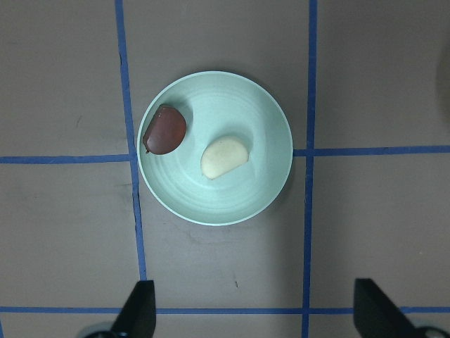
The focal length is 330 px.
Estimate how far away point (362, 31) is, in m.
0.40
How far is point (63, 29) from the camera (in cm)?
41.6
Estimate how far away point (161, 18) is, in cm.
40.9
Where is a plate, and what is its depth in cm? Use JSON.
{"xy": [221, 103], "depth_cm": 42.4}
